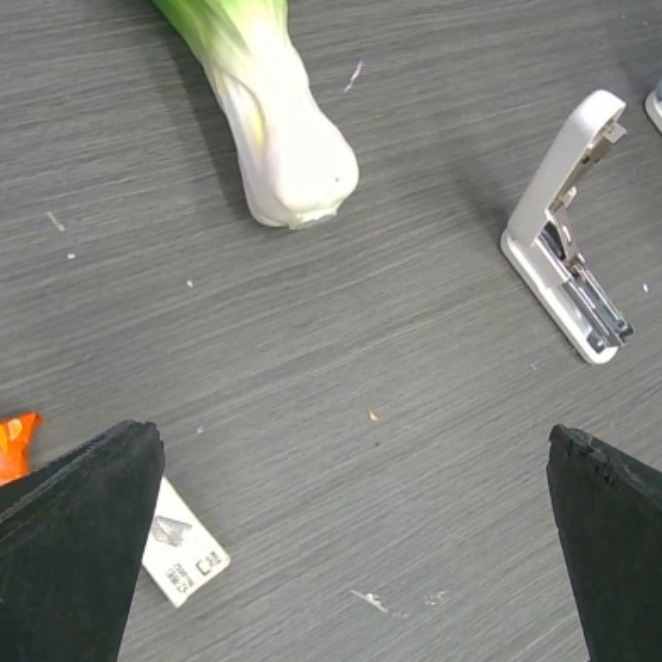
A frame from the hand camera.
Operator: whats the distance gripper tips -> the tiny whitish staple box at <182, 557>
I need it in centimeters.
Robot: About 18.3 centimeters.
